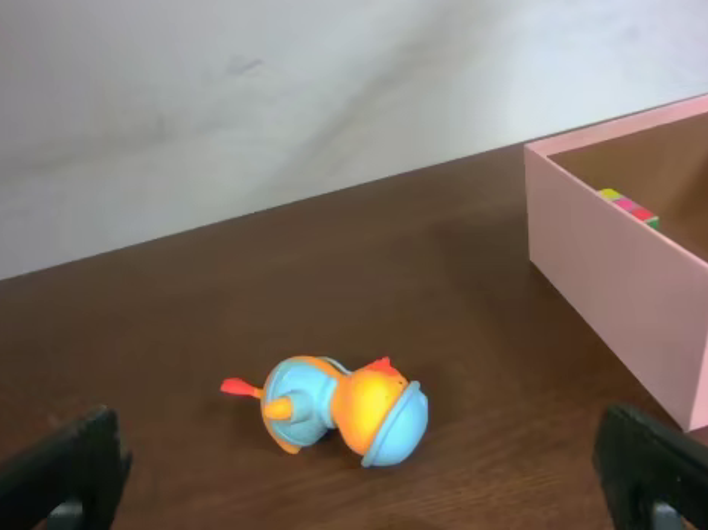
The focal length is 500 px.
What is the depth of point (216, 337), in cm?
42.1
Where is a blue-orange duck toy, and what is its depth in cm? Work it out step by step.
Pixel: (318, 398)
Edge pixels: (262, 409), (426, 413)
Size in pixels = sqrt((426 - 262)^2 + (413 - 409)^2) = 164 px
Actual size: about 9.2 cm
Distance from the camera = focal length * actual size / size in pixels = 500 * 9.2 / 164 = 28.0 cm
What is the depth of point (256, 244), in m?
0.55
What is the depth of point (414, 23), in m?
0.55
